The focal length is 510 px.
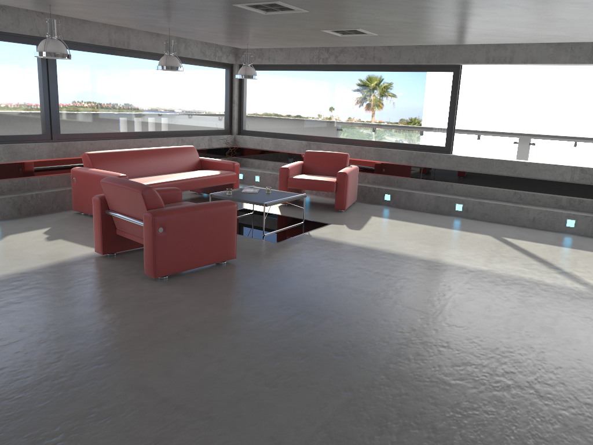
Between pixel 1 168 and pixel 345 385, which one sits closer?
pixel 345 385

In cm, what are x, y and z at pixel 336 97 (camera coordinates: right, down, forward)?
(78, -244, 998)

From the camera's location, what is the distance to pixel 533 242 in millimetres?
7027

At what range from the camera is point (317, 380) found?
3.25m

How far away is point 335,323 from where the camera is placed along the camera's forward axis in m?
4.13

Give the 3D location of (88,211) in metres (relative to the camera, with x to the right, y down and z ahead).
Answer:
(-2.94, -0.15, 7.25)

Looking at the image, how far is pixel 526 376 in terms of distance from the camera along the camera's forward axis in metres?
3.43

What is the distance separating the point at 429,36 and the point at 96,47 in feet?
16.8

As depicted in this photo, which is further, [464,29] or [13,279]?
[464,29]

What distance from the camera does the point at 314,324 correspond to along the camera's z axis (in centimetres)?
408

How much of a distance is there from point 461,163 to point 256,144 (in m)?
4.35

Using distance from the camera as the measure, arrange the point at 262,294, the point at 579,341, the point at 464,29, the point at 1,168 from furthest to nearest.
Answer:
the point at 1,168, the point at 464,29, the point at 262,294, the point at 579,341

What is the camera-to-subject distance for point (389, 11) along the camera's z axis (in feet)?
16.8

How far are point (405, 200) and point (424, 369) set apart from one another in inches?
228

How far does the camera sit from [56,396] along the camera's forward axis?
2.95 meters

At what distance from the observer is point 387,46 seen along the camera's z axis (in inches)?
358

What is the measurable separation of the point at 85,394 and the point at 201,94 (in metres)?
8.24

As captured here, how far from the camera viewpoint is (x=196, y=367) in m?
3.34

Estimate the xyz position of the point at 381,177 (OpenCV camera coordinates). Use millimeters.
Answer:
(1590, -846, 9559)

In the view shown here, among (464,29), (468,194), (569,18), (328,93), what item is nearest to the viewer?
(569,18)

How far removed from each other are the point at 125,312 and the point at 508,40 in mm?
5836

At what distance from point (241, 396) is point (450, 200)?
6.38 meters

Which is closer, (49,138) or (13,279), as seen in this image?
(13,279)
